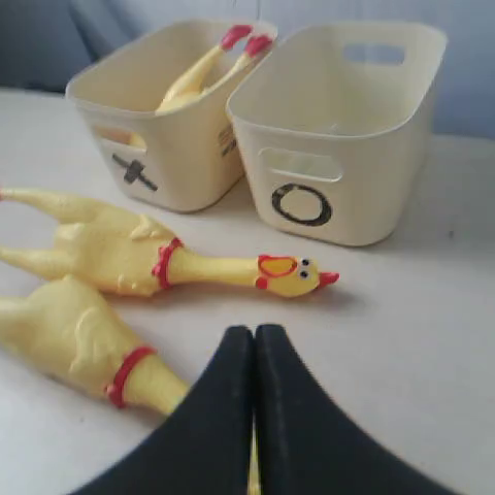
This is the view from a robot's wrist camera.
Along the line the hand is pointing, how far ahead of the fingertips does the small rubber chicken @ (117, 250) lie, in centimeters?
34.4 cm.

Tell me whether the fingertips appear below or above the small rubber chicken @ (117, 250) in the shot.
Below.

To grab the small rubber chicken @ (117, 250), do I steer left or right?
Left.

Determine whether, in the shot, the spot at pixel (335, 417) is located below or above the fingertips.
Below.

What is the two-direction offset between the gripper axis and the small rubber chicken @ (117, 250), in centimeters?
12.5 cm to the left and 11.8 cm down.

